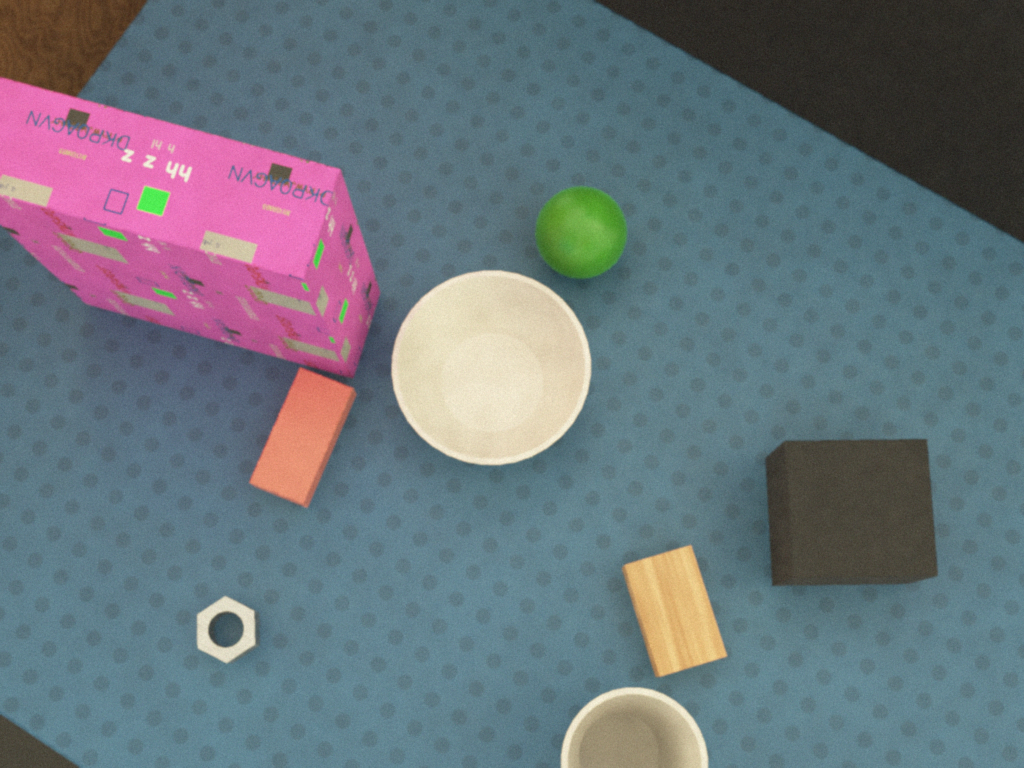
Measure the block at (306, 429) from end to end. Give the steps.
Physical size ≈ 7.4 cm
Opposite edges: (278, 495), (328, 379)
Size in pixels = √((328 − 278)² + (495 − 379)²) = 126 px
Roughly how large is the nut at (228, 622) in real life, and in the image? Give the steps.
Physical size ≈ 3.6 cm
Opposite edges: (228, 597), (228, 662)
Size in pixels = 662 − 597 = 65 px
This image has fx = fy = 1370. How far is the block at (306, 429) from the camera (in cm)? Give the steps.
Distance = focal length × physical size ÷ size in pixels = 1370 × 7.4 ÷ 126 = 80.5 cm
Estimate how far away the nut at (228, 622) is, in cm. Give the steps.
Distance = focal length × physical size ÷ size in pixels = 1370 × 3.6 ÷ 65 = 75.9 cm
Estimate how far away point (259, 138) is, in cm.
85.7
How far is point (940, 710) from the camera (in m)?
0.782
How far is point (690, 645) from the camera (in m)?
0.768
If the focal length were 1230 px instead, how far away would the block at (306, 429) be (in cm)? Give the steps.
Distance = focal length × physical size ÷ size in pixels = 1230 × 7.4 ÷ 126 = 72.2 cm
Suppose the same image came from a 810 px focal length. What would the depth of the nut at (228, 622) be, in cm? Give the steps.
Distance = focal length × physical size ÷ size in pixels = 810 × 3.6 ÷ 65 = 44.9 cm
